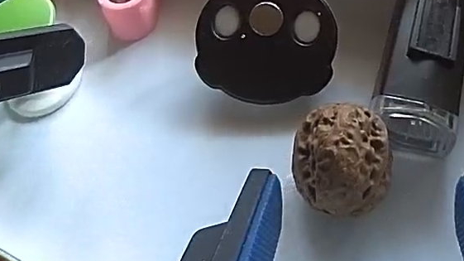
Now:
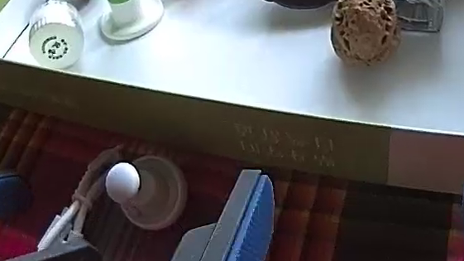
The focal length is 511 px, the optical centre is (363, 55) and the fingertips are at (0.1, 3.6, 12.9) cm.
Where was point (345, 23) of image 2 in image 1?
[311, 163]
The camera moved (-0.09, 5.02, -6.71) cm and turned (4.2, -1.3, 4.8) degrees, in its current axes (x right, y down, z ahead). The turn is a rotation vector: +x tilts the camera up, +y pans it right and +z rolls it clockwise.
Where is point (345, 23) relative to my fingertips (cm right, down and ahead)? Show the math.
Match in image 1: (311, 163)
Lens distortion: small
Without the rotation = (311, 163) rotated by (-4.2, 1.3, -4.8) degrees = (333, 206)
Shift in y = 206 - 23 = 183 px
Pixels from centre = 206 - 55 = 151 px
Depth = (focal length · move down - pixels from centre · move ahead) / shift = (511 · 5.02 - 151 · (-6.71)) / 183 = (2565.22 - (-1013.21)) / 183 = 3578.43 / 183 = 19.6 cm
Right of the camera = (x - centre x) · depth / focal length = (345 - 363) · 19.6 / 511 = -0.7 cm
Down from the camera = (y - centre y) · depth / focal length = (23 - 55) · 19.6 / 511 = -1.2 cm
From the fingertips = (right, down, depth) - fingertips = (-0.7, -1.2, 19.6) - (0.1, 3.6, 12.9) = (-0.8, -4.8, 6.7) cm
Between the fingers? no
